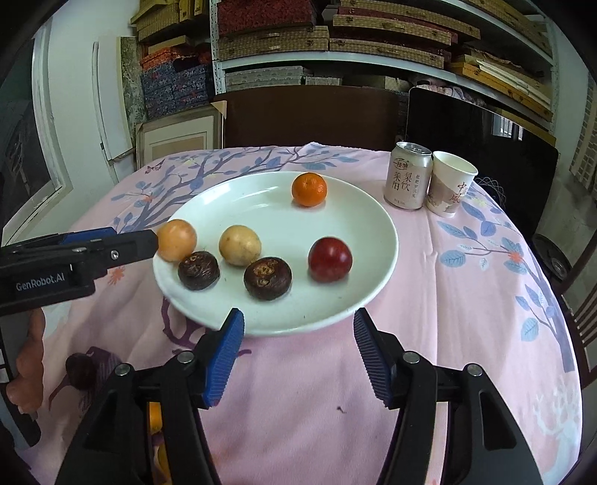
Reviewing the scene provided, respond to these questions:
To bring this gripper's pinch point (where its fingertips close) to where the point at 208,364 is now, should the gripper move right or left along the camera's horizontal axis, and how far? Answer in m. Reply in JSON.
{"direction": "left", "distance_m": 0.035}

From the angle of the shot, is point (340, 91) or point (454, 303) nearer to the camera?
point (454, 303)

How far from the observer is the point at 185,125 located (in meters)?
0.976

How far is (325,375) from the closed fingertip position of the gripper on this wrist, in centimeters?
6.0

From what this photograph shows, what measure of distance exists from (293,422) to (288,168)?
38.8 centimetres

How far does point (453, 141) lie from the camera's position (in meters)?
0.745

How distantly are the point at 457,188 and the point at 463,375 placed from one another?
0.925 feet

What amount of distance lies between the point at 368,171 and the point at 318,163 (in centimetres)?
9.6

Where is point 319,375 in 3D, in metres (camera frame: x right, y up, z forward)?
(0.014, -0.089, 0.152)

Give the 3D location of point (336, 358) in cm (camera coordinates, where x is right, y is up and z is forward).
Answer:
(2.8, -8.0, 16.2)

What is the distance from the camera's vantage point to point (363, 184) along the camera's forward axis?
1.190 ft

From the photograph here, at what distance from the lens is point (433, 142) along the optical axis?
2.566 ft

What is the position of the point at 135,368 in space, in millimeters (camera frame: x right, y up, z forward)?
(-144, -100, 145)

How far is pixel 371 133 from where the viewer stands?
913 millimetres

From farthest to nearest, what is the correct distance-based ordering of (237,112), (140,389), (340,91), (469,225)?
(237,112), (340,91), (469,225), (140,389)

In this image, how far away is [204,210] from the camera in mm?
281

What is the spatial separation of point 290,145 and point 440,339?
3.479ft

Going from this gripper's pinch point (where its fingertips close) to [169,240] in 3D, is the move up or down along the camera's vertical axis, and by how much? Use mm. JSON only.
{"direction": "up", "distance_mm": 49}

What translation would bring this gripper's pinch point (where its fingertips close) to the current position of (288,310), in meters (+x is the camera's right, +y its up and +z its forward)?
(-0.011, -0.010, 0.058)

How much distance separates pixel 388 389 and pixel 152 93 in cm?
169.6

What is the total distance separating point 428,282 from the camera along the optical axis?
20.9 cm

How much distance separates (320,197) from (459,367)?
24.5 centimetres

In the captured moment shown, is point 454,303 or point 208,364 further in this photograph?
point 454,303

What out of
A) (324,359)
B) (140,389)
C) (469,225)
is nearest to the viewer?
(140,389)

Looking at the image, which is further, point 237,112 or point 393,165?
point 237,112

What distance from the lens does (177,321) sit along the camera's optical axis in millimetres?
183

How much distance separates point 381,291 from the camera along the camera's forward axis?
206 mm
